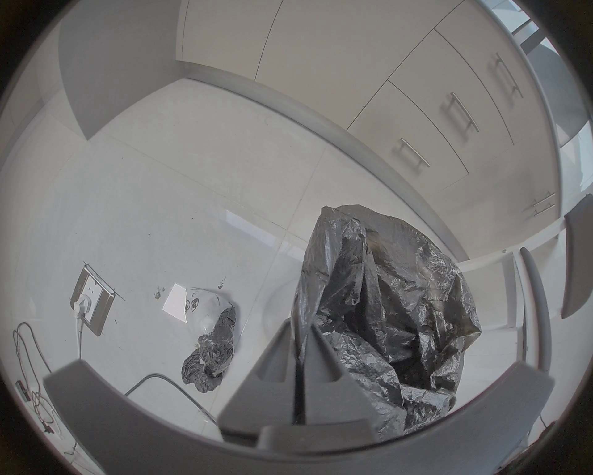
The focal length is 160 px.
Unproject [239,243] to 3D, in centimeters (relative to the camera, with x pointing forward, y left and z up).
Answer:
(34.4, 12.6, -1.3)

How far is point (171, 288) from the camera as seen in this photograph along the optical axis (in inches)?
10.18

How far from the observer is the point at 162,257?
0.269m

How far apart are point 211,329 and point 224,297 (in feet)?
0.307

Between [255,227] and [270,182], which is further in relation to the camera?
[270,182]

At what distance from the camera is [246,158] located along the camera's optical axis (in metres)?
0.425

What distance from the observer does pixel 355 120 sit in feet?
1.466

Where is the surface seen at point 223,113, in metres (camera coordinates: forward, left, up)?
(0.452, 0.260, 0.449)

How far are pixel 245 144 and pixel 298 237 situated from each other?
33.3 centimetres

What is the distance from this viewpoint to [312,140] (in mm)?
567

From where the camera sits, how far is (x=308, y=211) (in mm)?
444

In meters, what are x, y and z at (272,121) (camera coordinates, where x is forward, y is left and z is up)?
(0.521, 0.091, 0.441)

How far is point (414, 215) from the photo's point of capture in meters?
0.718

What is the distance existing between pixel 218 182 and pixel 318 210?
0.931 ft

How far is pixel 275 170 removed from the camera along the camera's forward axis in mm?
449

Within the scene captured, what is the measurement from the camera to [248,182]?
403 mm

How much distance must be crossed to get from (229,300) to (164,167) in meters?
0.373

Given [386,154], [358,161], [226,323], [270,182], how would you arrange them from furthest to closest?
[358,161] > [386,154] > [270,182] > [226,323]

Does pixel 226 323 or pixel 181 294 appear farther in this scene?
pixel 181 294

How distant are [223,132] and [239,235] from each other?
353 mm

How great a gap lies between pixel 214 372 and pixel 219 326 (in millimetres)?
82

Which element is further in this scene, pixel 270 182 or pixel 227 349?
pixel 270 182

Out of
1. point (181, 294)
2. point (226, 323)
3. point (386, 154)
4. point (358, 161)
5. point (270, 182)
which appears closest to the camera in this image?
point (226, 323)
